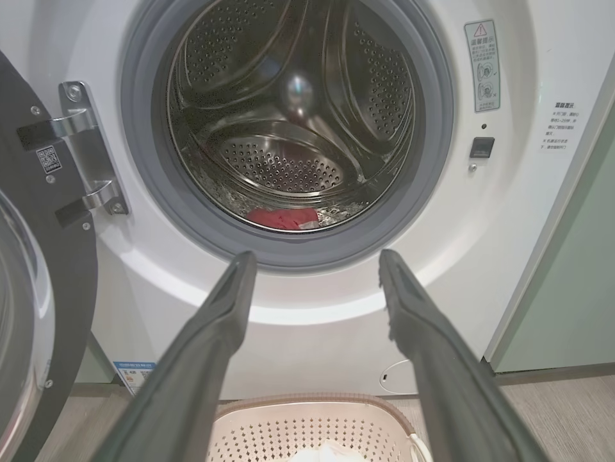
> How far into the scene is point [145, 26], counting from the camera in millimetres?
Approx. 265 mm.
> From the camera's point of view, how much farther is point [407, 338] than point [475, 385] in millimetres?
Approx. 21 mm.
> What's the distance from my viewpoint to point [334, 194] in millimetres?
Approx. 403 mm.
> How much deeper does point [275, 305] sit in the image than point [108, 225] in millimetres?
Approx. 82 mm.
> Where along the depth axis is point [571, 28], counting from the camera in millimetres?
Approx. 242 mm.
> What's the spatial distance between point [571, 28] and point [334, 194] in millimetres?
Approx. 279 mm.
